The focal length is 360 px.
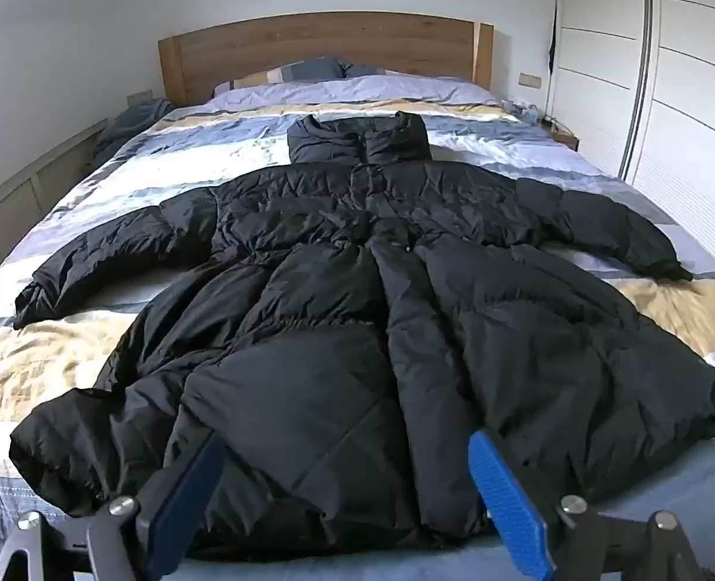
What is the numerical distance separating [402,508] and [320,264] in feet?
0.826

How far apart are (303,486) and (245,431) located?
55 mm

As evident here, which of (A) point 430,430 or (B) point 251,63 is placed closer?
(A) point 430,430

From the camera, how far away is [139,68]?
1.504m

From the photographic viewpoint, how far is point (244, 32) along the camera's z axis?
4.954 ft

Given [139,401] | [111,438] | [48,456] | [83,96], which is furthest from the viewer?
[83,96]

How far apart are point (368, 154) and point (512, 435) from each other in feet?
2.018

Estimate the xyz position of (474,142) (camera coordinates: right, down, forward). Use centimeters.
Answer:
(34.9, -45.1, 98.7)

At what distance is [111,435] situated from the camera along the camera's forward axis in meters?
0.175

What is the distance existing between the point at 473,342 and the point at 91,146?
218.0cm

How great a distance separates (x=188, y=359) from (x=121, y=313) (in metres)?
0.176

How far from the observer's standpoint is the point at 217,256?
44.1cm

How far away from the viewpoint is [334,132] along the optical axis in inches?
27.61

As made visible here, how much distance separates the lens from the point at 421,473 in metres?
0.196

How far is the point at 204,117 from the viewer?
4.466 ft

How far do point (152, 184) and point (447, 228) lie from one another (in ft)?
2.298

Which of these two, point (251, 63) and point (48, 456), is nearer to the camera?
point (48, 456)

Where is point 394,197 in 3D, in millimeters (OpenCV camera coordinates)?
(62, -158, 597)

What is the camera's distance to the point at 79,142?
138.5cm

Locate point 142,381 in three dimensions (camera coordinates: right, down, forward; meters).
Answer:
(-0.180, 0.072, 0.258)

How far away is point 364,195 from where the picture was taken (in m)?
0.590

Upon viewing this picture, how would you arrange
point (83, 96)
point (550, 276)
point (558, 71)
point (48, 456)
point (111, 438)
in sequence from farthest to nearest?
point (558, 71)
point (83, 96)
point (550, 276)
point (111, 438)
point (48, 456)

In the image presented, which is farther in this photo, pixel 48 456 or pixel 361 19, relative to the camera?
pixel 361 19
